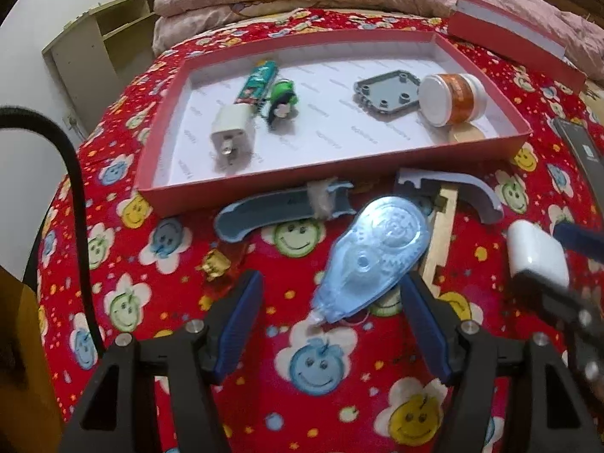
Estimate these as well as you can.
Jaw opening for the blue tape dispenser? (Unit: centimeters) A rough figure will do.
About 4cm across.
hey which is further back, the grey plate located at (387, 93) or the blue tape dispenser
That would be the grey plate.
